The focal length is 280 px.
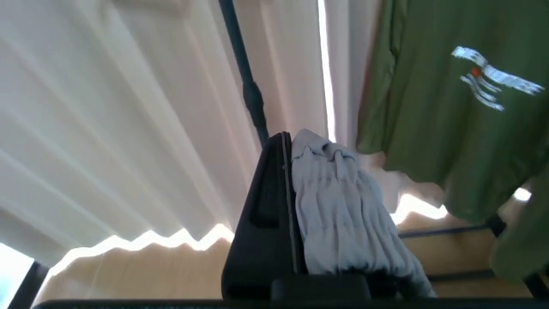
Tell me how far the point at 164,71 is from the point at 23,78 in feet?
1.166

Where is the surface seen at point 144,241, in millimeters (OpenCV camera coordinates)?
(-613, 418, 1370)

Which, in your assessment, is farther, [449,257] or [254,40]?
[449,257]

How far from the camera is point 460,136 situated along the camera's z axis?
1.909 feet

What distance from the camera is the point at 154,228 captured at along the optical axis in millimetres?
1290

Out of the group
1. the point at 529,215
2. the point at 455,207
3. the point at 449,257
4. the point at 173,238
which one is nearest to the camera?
the point at 529,215

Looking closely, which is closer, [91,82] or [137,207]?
[91,82]

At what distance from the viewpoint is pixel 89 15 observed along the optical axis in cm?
57.7

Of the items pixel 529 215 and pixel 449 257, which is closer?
pixel 529 215

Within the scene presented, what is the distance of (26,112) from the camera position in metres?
0.760

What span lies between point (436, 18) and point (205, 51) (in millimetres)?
469

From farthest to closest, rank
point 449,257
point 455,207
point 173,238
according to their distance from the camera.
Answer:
point 173,238 → point 449,257 → point 455,207

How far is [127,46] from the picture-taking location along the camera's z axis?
0.610m

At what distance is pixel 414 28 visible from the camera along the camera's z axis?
0.518 m

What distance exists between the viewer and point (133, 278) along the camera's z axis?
128.6 cm

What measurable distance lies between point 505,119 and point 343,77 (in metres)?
0.322

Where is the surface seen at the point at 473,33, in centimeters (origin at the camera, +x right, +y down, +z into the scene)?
(33.3, -19.9, 45.1)

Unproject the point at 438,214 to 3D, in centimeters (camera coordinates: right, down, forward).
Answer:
(68.7, 23.6, 113.2)

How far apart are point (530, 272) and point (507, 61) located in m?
0.512

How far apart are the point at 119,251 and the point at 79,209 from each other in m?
0.369

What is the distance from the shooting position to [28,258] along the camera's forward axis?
133.8 cm

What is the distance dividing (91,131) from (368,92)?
0.783 metres

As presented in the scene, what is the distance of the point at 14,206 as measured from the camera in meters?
1.063
